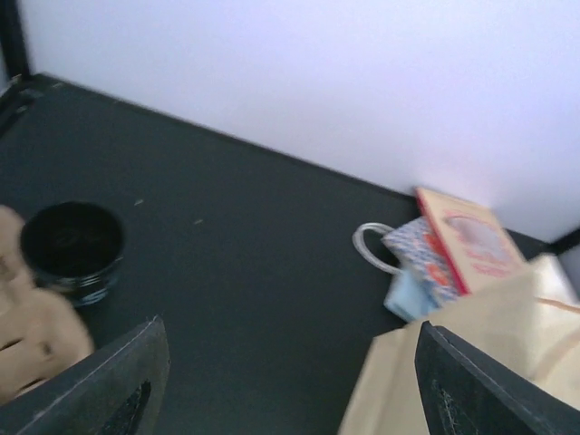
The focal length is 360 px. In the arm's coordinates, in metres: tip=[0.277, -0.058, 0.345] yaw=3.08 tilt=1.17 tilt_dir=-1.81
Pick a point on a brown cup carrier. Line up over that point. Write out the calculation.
Brown cup carrier: at (45, 339)
Spot straight below the gripper: below the picture
Gap right in the picture ≈ -0.128 m
Gap up in the picture ≈ 0.086 m
Picture right, in the arm's axes = (cos(yaw), sin(yaw)) = (cos(3.08), sin(3.08)) = (-0.998, 0.062)
Picture up, in the arm's axes = (-sin(yaw), cos(yaw)) = (-0.062, -0.998)
Move = gap right · picture right + gap up · picture up = -0.128 · (-0.998, 0.062) + 0.086 · (-0.062, -0.998) = (0.122, -0.094) m
Target = tip + move = (0.277, -0.058) + (0.122, -0.094) = (0.399, -0.152) m
Length of the move = √(0.122² + (-0.094)²) = 0.154 m
Already lined up (within 0.02 m)? 0.154 ≥ 0.02, so no
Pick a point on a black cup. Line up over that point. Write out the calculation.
Black cup: at (73, 242)
Spot straight below the gripper: below the picture
Gap right in the picture ≈ -0.136 m
Gap up in the picture ≈ 0.181 m
Picture right, in the arm's axes = (cos(yaw), sin(yaw)) = (cos(3.08), sin(3.08)) = (-0.998, 0.062)
Picture up, in the arm's axes = (-sin(yaw), cos(yaw)) = (-0.062, -0.998)
Move = gap right · picture right + gap up · picture up = -0.136 · (-0.998, 0.062) + 0.181 · (-0.062, -0.998) = (0.125, -0.189) m
Target = tip + move = (0.277, -0.058) + (0.125, -0.189) = (0.402, -0.247) m
Length of the move = √(0.125² + (-0.189)²) = 0.227 m
Already lined up (within 0.02 m)? 0.227 ≥ 0.02, so no
